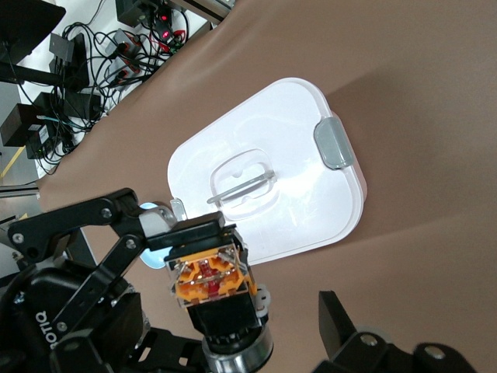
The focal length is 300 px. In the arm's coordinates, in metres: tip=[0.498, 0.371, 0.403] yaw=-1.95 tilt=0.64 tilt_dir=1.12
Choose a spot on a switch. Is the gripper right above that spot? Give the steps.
Switch: pixel (211, 273)
Going straight down, the gripper lands at: (246, 288)
Offset right in the picture ≈ -0.017 m
Offset up in the picture ≈ 0.009 m
Picture right, in the arm's axes = (cos(yaw), sin(yaw)) = (cos(-1.95), sin(-1.95)) = (-0.370, -0.929)
Picture up, in the arm's axes = (-sin(yaw), cos(yaw)) = (0.929, -0.370)
Move = offset right × picture right + offset up × picture up = -0.017 × (-0.370, -0.929) + 0.009 × (0.929, -0.370) = (0.015, 0.012) m
New position = tip + move = (0.498, 0.371) + (0.015, 0.012) = (0.513, 0.383) m
Distance to move = √(0.015² + 0.012²) = 0.019 m
Lined up (within 0.02 m)? 0.019 < 0.02, so yes
